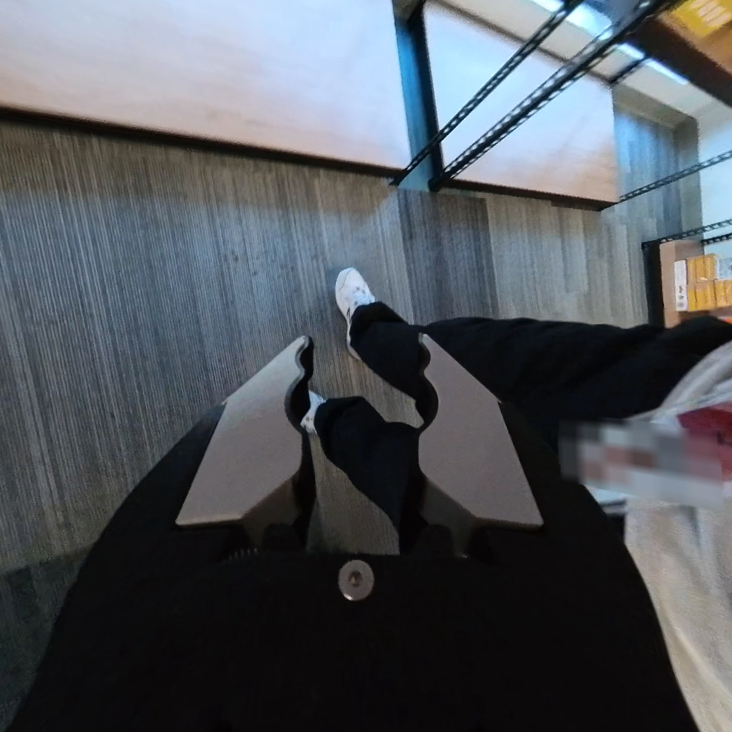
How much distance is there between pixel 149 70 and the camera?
2.301 ft

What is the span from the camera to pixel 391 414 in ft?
3.593

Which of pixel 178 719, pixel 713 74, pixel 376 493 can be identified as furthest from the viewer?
pixel 713 74

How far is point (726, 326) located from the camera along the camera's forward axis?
10.07 inches

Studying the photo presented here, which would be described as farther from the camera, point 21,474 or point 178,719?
point 21,474

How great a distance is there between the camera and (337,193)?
3.297 ft

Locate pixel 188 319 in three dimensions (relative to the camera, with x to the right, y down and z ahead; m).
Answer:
(-0.471, -0.123, 0.812)

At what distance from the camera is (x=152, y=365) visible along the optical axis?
0.777 metres

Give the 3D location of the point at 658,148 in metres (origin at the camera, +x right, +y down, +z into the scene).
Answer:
(1.903, -1.417, 2.000)

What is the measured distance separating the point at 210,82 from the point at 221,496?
3.487 ft

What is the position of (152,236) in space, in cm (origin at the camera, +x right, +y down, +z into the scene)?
(-54.2, -32.9, 77.9)

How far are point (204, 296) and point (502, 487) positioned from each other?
919mm

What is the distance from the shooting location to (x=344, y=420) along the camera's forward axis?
0.590 m

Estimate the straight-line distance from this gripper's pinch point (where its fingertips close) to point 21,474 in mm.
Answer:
947

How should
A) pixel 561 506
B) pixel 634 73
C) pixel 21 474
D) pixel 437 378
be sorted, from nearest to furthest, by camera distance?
pixel 561 506 < pixel 437 378 < pixel 21 474 < pixel 634 73

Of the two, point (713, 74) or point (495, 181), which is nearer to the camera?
point (713, 74)

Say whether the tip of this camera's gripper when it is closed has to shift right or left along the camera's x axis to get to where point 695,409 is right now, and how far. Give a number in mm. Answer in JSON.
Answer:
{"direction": "right", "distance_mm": 225}

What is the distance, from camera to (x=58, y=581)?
69.7 centimetres

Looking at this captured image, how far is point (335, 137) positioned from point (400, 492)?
0.985 m

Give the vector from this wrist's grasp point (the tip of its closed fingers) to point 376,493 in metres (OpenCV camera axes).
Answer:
(0.017, 0.213, 0.326)

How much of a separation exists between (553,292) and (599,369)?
144.6 centimetres

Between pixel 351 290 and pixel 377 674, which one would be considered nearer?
pixel 377 674

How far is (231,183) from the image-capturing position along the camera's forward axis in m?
0.861

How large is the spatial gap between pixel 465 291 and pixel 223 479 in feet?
4.270

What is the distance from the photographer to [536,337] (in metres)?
0.359

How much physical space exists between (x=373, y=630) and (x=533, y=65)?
196.3 cm

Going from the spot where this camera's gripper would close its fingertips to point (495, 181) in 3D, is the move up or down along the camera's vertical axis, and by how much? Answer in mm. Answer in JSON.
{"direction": "up", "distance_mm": 708}
